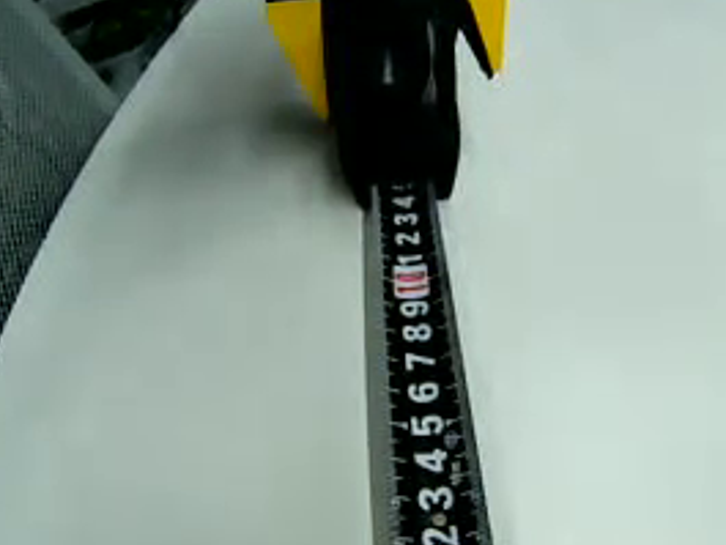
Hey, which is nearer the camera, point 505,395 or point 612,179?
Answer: point 505,395
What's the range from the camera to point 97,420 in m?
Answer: about 0.173 meters
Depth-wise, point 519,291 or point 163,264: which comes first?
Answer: point 519,291
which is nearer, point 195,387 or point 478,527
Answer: point 478,527
